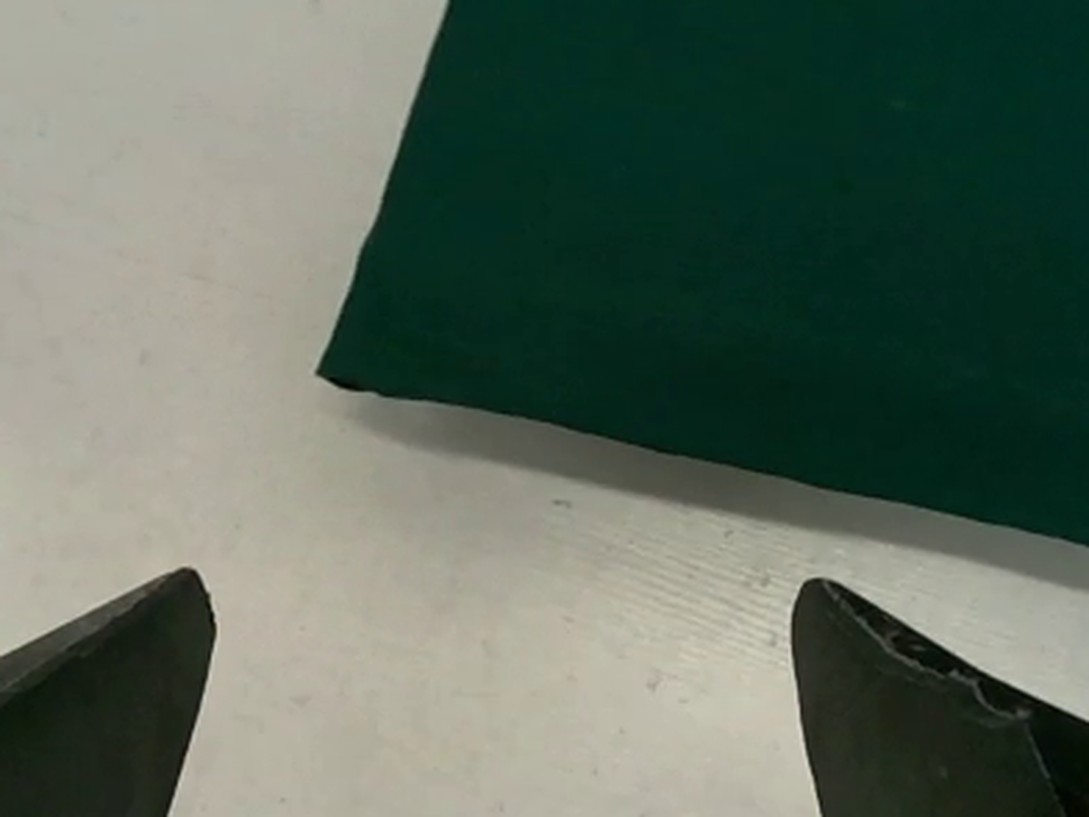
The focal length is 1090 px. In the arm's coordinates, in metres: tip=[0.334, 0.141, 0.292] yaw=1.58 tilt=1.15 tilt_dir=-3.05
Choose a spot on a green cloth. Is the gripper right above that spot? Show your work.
Green cloth: pixel (943, 154)
Going straight down, the gripper lands at: (654, 710)
Offset right in the image ≈ 0.105 m
Offset up in the image ≈ 0.177 m
Image right, in the arm's axes = (cos(yaw), sin(yaw)) = (cos(1.58), sin(1.58)) = (-0.009, 1.000)
Image up, in the arm's axes = (-sin(yaw), cos(yaw)) = (-1.000, -0.009)
Move = offset right · image right + offset up · image up = 0.105 · (-0.009, 1.000) + 0.177 · (-1.000, -0.009) = (-0.178, 0.103) m
New position = tip + move = (0.334, 0.141) + (-0.178, 0.103) = (0.156, 0.244) m
Length of the move = √((-0.178)² + 0.103²) = 0.206 m
Lined up (within 0.02 m)? 0.206 ≥ 0.02, so no
